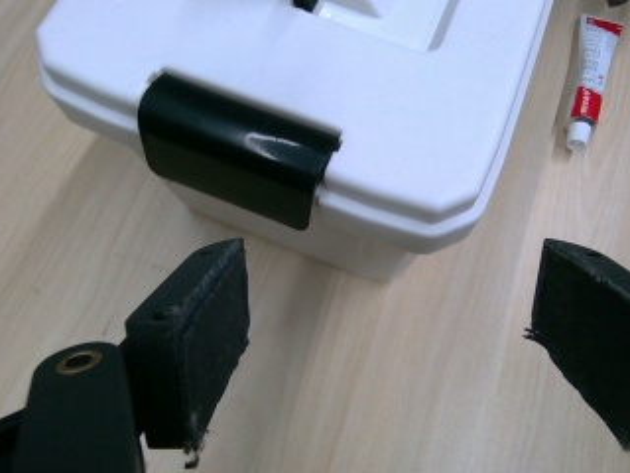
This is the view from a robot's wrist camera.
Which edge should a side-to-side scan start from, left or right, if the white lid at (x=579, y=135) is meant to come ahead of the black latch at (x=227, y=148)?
Right.
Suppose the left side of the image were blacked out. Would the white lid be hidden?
No.
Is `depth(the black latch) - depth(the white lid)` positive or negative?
Negative.
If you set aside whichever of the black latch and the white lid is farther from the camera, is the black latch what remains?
Yes.
